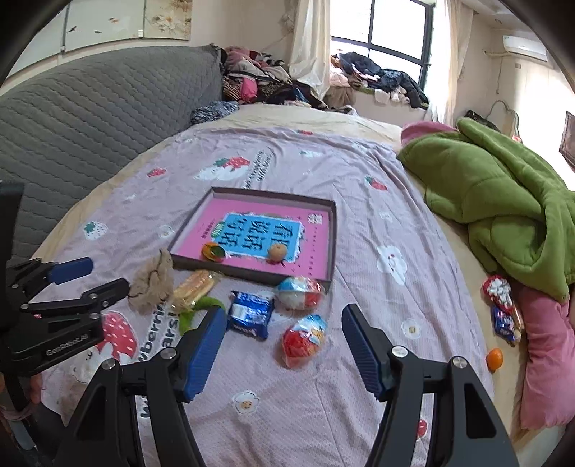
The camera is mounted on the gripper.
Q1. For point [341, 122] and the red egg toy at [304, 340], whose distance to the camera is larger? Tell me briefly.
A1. Point [341, 122], it's more distant.

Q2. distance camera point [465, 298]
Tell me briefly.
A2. Approximately 330 mm.

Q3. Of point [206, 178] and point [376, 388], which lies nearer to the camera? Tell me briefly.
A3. Point [376, 388] is closer to the camera.

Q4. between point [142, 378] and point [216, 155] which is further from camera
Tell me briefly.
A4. That would be point [216, 155].

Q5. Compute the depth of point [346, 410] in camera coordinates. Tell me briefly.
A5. Somewhere near 215 mm.

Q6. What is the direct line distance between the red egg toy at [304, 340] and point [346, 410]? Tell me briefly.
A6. They're about 113 mm apart.

